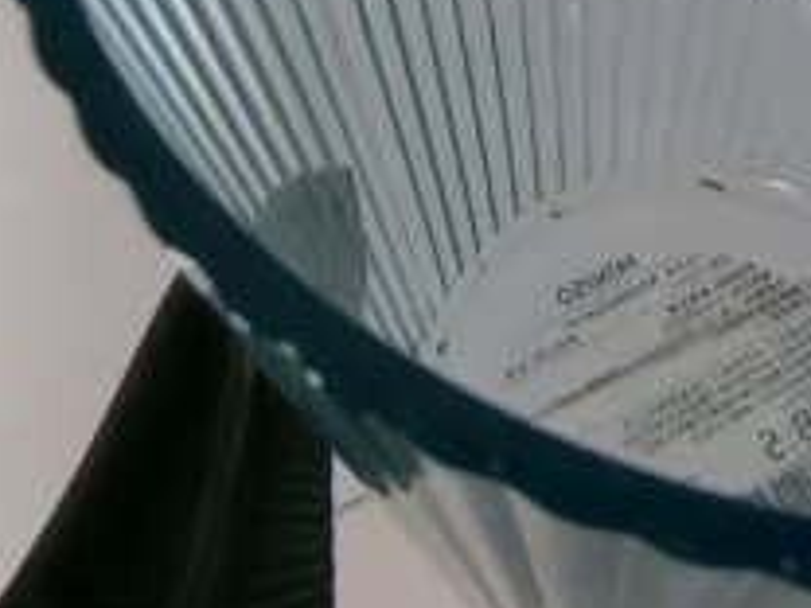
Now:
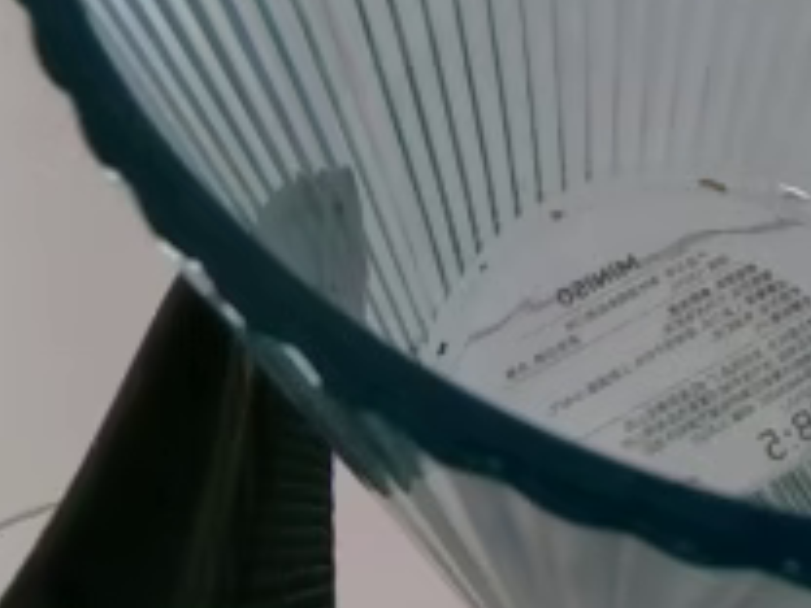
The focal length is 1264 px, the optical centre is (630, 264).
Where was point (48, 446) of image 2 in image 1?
hidden
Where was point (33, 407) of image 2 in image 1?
hidden
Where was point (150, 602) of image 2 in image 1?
on the gripper
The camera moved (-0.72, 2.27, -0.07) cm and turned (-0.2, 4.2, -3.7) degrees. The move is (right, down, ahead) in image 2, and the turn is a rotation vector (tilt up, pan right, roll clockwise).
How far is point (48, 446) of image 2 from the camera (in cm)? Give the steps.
In image 1: hidden, so can't triangulate
Depth ≈ 44.1 cm
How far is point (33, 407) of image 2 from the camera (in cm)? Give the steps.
In image 1: hidden, so can't triangulate
Depth ≈ 42.5 cm
